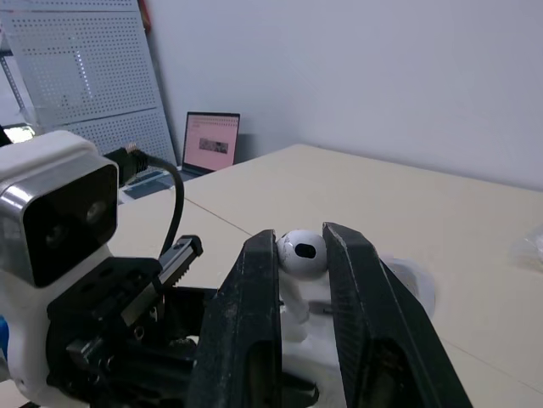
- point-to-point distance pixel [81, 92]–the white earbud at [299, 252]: 124.1 cm.
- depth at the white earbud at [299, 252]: 9.5 cm.
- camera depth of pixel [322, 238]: 9.6 cm.
